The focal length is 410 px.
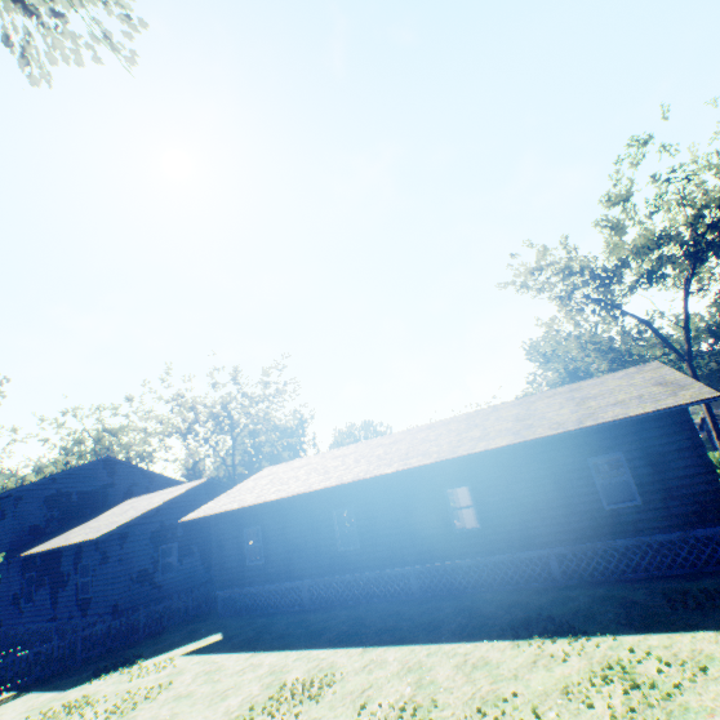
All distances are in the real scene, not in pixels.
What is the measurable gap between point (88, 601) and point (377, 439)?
15.7m

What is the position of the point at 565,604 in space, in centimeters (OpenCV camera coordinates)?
(564, 669, 1115)

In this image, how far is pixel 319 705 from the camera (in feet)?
28.0

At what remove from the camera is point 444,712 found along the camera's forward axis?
23.6 feet

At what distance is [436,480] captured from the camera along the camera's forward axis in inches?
610

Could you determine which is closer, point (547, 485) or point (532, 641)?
point (532, 641)

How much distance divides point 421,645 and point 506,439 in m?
6.58

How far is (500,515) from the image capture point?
558 inches

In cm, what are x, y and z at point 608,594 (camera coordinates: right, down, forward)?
(687, 648, 1122)

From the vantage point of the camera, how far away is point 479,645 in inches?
382

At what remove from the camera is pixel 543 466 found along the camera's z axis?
1378 centimetres

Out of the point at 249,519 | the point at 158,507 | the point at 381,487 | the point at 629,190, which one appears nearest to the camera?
the point at 381,487

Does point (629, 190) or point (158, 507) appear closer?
point (158, 507)

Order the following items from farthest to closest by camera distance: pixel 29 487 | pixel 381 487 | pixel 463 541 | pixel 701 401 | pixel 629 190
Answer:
1. pixel 29 487
2. pixel 629 190
3. pixel 381 487
4. pixel 463 541
5. pixel 701 401

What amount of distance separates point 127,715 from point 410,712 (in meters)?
7.51

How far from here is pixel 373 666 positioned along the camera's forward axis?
987 cm

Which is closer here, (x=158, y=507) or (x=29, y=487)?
(x=158, y=507)

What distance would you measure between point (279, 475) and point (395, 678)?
45.9 ft

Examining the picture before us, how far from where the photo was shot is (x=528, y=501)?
13.8 metres

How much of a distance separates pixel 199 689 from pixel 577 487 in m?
12.2

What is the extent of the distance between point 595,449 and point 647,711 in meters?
8.20

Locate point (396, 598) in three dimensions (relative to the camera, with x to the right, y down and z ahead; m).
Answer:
(1.40, 8.91, 15.45)

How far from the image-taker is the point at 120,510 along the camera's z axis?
2441cm
